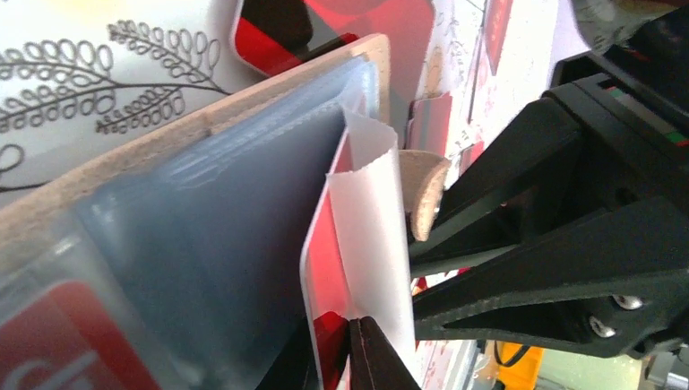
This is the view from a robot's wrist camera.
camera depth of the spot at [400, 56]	12.7 centimetres
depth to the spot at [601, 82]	12.5 centimetres
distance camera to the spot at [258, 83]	7.3 centimetres
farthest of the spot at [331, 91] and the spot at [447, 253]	the spot at [447, 253]
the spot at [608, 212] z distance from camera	10.1 centimetres
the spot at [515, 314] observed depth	12.9 centimetres
